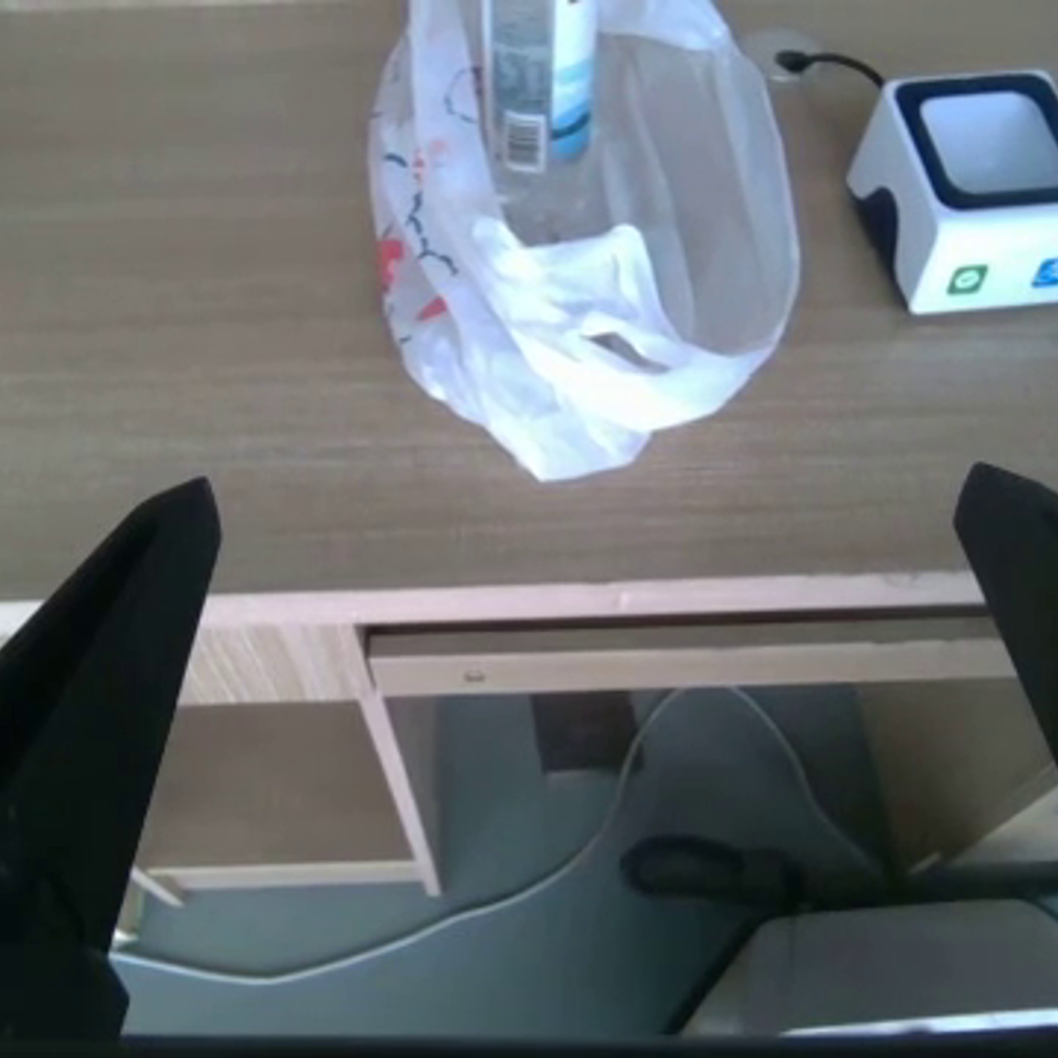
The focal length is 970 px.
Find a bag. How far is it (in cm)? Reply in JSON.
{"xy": [589, 339], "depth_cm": 36.0}
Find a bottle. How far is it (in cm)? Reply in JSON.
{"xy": [548, 54], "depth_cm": 43.8}
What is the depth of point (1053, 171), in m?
0.47
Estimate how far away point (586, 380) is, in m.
0.37
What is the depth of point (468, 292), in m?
0.41
